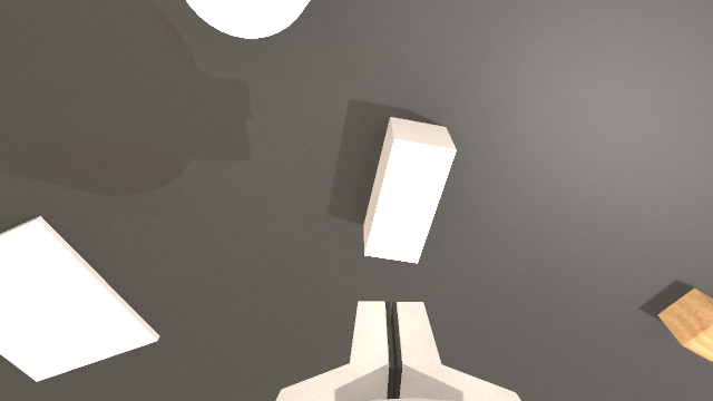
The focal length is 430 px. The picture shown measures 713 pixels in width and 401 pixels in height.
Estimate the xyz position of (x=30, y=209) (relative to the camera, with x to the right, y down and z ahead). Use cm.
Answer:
(-16.3, 0.5, 21.5)

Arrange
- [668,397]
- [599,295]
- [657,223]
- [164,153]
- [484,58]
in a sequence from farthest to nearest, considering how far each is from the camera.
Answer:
[668,397] > [599,295] > [657,223] > [164,153] > [484,58]

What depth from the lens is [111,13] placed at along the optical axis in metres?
0.17

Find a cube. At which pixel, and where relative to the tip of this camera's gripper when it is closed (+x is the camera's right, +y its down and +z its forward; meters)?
(692, 322), offset (0.171, 0.027, 0.097)

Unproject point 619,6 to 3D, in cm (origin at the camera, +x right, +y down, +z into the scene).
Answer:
(10.1, -7.5, 16.6)

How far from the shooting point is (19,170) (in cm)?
20.3

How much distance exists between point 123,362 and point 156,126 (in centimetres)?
17.1

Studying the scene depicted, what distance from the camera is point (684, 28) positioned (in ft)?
0.56

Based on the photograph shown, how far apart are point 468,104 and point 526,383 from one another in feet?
0.66

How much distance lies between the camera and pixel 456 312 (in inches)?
9.90

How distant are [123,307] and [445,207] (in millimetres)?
189

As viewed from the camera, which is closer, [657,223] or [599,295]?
[657,223]

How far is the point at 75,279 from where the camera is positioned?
234 millimetres

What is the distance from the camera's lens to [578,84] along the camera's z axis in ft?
0.59

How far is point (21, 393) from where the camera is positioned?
0.959 feet

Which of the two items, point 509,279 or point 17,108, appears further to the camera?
point 509,279

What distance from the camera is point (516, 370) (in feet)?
0.92

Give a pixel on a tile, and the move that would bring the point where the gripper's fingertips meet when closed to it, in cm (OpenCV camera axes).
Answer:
(59,306), offset (-17.9, 2.1, 10.9)

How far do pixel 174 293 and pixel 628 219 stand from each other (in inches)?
9.70

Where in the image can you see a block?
[407, 188]
